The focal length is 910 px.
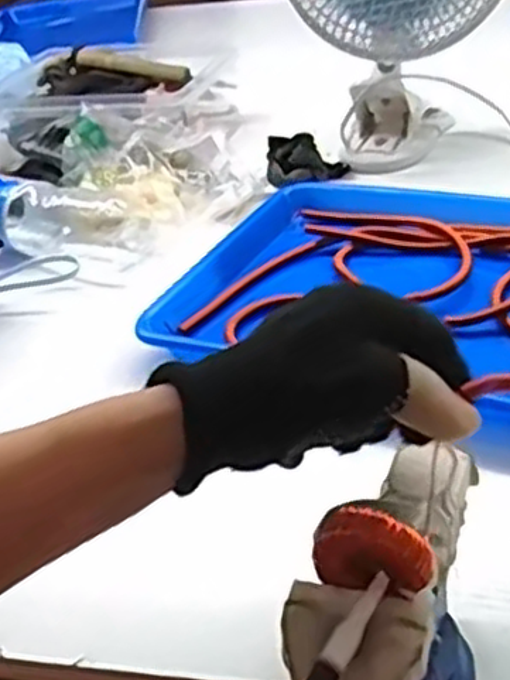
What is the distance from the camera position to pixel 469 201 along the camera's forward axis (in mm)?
728

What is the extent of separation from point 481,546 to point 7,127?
2.332ft

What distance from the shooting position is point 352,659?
0.309 metres

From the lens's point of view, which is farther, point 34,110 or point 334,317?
point 34,110

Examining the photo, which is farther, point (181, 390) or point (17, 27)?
point (17, 27)

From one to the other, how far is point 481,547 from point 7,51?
0.972 metres

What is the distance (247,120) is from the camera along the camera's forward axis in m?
1.024

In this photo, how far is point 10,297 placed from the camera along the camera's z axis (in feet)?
2.437

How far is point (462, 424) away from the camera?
1.184ft

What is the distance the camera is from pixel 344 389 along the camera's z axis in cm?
33.9

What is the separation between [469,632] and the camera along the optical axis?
407 millimetres

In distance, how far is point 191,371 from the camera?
34.6 cm

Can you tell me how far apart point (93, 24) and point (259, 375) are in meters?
1.326

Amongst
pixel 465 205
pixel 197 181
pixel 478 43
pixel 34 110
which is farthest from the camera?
pixel 478 43

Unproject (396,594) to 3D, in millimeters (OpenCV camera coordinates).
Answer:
(50, 90, 321)

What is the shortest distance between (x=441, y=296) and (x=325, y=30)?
28.8 cm

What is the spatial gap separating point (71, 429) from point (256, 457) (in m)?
0.071

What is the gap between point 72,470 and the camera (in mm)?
331

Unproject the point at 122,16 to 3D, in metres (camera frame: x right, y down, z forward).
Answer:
(-0.222, -0.544, 1.525)

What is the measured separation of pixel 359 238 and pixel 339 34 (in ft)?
0.636

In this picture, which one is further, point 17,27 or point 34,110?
point 17,27

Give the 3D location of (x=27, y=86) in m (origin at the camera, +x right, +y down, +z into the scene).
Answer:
(-0.254, -0.284, 1.029)

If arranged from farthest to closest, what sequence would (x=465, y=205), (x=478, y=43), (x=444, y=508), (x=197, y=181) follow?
(x=478, y=43) > (x=197, y=181) > (x=465, y=205) > (x=444, y=508)
